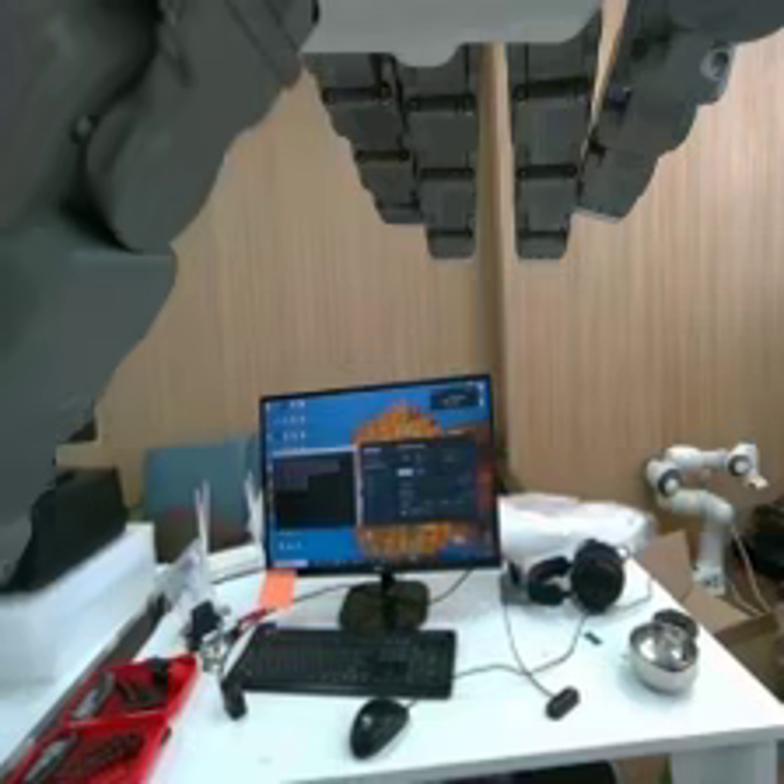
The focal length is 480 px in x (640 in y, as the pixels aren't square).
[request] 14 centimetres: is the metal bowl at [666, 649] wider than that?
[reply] No.
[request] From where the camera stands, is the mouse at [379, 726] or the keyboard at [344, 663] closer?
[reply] The mouse sits closer.
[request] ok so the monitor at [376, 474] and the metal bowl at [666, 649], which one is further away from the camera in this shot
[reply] My answer is the monitor.
